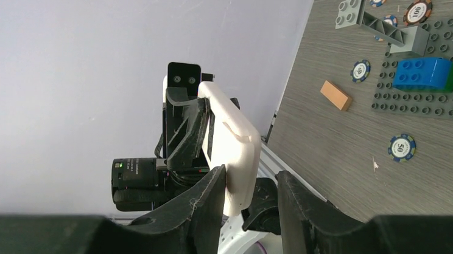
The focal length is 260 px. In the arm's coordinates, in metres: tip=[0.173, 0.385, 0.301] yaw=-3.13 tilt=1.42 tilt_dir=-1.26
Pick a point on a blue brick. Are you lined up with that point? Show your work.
Blue brick: at (424, 72)
Where the gripper would land if lowered straight down: (250, 175)
Offset right in the image ≈ -0.004 m
Offset up in the image ≈ 0.154 m
Image right, in the arm's axes = (cos(yaw), sin(yaw)) = (cos(-3.13), sin(-3.13)) = (-1.000, -0.012)
Image up, in the arm's axes = (-sin(yaw), cos(yaw)) = (0.012, -1.000)
Move = offset right * image right + offset up * image up = -0.004 * (-1.000, -0.012) + 0.154 * (0.012, -1.000) = (0.006, -0.154) m
Target = tip + move = (0.173, 0.385) + (0.006, -0.154) = (0.179, 0.231) m
Length of the move = sqrt(0.006^2 + (-0.154)^2) = 0.154 m
Lined up (within 0.02 m)? 0.154 >= 0.02, so no
